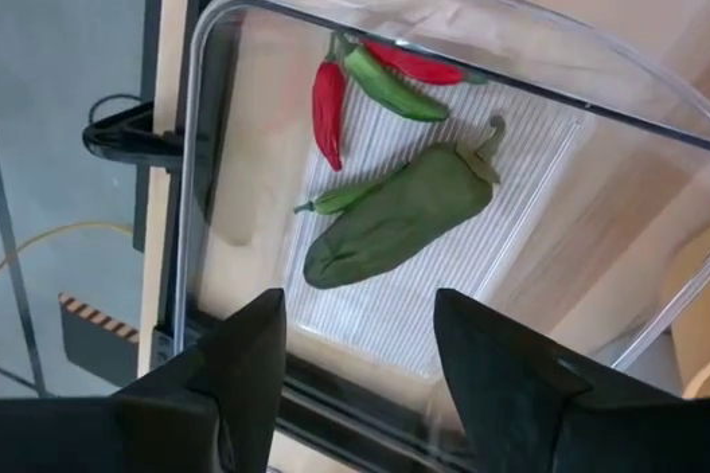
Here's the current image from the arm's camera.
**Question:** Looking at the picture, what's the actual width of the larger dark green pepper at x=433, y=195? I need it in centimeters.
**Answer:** 3.8

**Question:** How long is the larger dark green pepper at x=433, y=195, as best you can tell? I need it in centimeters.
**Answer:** 12.3

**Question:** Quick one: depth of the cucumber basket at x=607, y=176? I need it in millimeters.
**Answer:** 204

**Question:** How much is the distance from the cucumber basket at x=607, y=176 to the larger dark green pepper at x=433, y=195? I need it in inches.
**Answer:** 3.3

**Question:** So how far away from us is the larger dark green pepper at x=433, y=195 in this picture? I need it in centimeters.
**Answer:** 20.0

